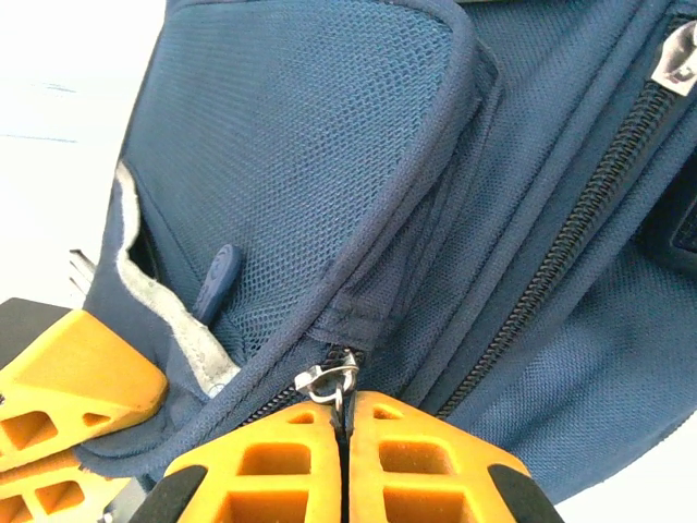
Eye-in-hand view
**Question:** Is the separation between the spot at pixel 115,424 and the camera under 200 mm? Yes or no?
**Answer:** Yes

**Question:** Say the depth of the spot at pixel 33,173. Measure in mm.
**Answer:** 620 mm

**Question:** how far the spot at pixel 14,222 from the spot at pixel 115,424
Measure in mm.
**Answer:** 682 mm

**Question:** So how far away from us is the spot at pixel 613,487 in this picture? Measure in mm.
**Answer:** 179 mm

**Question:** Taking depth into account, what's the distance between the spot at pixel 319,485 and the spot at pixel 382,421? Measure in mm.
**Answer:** 21 mm

